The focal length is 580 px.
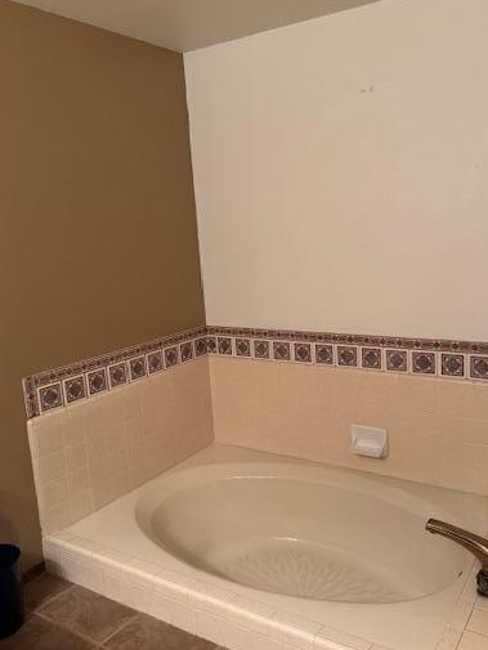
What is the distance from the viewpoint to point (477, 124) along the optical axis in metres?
1.94

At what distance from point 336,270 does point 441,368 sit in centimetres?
56

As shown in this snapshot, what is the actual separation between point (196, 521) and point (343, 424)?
0.75 meters

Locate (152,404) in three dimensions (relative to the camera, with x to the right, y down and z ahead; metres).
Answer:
(-0.39, 0.34, 2.50)

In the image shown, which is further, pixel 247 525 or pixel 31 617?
pixel 247 525

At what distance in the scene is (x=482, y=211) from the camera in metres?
1.98

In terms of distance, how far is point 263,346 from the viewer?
2.60m

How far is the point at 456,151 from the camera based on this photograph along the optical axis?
1992mm

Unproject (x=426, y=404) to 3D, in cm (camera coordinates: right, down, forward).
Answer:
(70, 31, 221)

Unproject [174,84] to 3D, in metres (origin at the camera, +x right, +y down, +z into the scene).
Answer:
(-0.30, -1.04, 2.52)

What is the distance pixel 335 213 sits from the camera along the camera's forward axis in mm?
2298

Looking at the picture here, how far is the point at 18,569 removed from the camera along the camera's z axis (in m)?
1.89

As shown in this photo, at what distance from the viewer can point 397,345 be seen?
7.34 ft

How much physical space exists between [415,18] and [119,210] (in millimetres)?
1286

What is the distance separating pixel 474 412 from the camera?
2.11 meters

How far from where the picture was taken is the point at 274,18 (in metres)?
2.19

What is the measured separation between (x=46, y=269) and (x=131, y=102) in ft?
2.57

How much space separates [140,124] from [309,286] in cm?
96

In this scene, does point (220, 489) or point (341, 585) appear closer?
point (341, 585)

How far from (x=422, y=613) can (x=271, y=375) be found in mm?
1229
